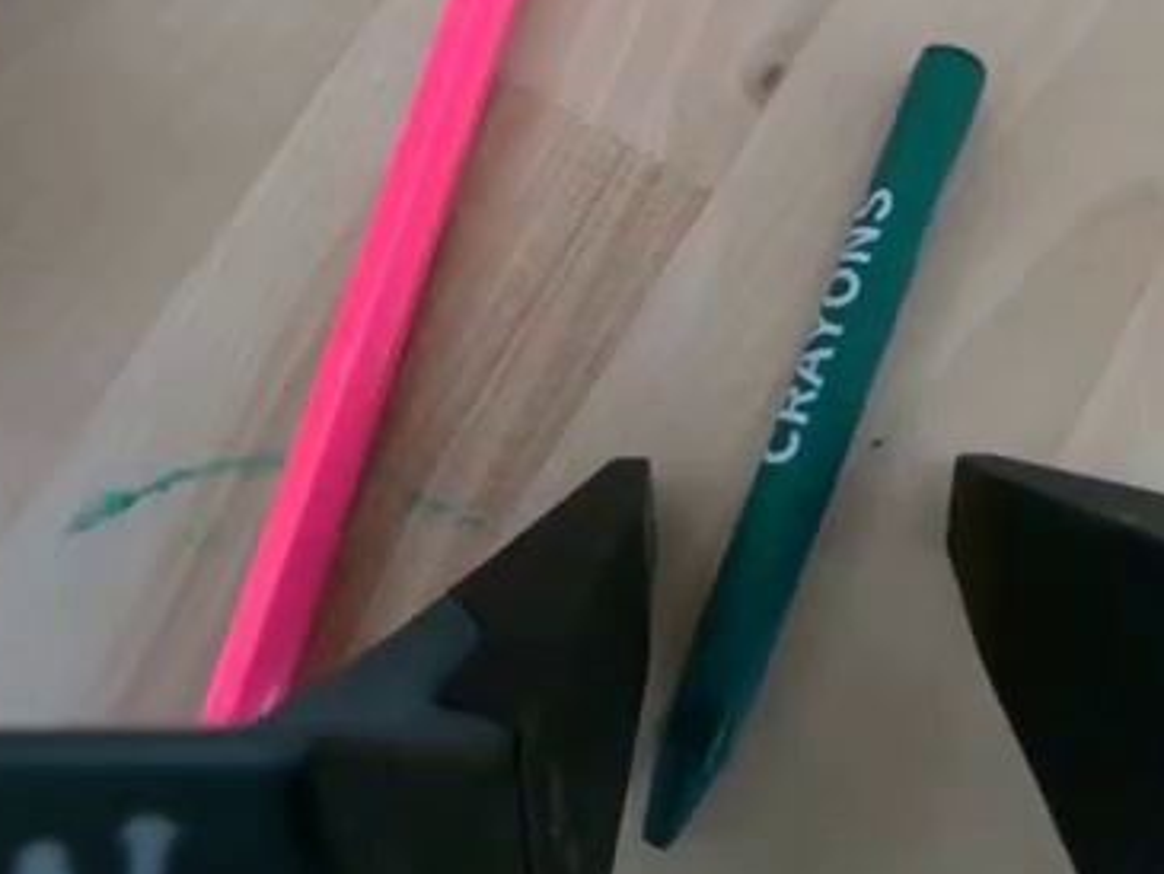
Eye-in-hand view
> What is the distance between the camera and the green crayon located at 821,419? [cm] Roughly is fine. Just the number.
10
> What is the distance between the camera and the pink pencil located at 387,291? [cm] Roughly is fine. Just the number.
10
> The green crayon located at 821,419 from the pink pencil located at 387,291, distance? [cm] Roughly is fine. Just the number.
5
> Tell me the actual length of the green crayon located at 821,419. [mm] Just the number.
83
